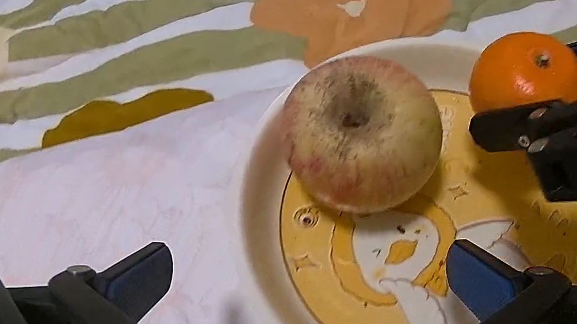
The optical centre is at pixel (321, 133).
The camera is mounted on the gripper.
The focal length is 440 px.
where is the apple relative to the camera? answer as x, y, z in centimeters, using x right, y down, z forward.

(2.2, -0.5, 17.8)

